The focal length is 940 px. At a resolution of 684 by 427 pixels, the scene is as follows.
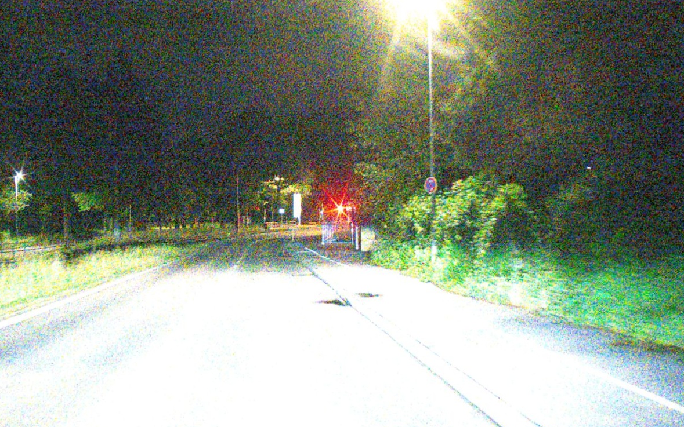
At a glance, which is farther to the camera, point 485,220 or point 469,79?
point 485,220

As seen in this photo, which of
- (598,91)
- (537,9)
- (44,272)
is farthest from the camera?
(44,272)

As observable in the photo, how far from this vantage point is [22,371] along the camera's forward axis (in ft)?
33.3

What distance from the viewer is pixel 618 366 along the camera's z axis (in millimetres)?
9592

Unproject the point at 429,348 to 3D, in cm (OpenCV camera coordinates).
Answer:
(108, 159, 1161)

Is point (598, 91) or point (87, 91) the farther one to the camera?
point (87, 91)

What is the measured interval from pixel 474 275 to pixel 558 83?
4.50 meters

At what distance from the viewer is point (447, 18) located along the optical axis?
1724 cm

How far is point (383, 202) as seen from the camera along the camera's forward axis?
130 ft

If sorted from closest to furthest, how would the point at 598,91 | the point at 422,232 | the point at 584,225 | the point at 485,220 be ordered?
the point at 584,225 < the point at 598,91 < the point at 485,220 < the point at 422,232

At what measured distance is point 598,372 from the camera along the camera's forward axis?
9.26 m

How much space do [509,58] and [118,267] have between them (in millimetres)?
19148

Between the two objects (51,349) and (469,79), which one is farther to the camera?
(469,79)

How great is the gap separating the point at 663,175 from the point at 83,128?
60.5m

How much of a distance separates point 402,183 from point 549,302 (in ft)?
74.9

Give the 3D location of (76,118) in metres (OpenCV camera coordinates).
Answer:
(-19.77, -6.77, 69.02)

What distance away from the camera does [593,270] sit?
14.0 meters

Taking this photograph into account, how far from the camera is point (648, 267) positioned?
1371cm

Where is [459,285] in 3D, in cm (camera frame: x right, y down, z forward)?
(273, 159, 2200)

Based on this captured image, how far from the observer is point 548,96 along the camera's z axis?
68.1 feet

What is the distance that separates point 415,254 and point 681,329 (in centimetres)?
1981

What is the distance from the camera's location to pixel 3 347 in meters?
12.3

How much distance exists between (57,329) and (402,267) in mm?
18445
